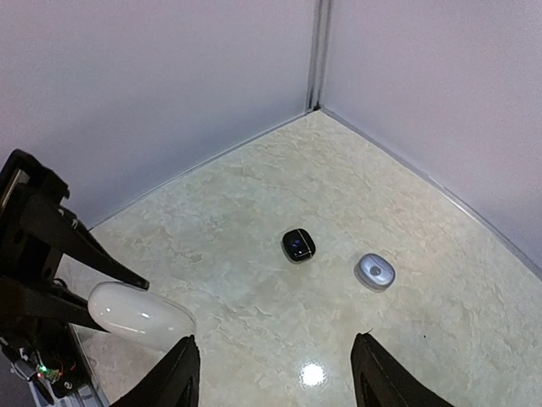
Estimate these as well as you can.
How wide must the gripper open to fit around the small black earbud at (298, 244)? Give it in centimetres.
Around 4.8cm
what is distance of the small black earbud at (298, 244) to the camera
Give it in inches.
Around 17.4in
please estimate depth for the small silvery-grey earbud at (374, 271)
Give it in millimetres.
Around 406mm
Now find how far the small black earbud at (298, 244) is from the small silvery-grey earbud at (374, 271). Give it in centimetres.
Around 12.5cm
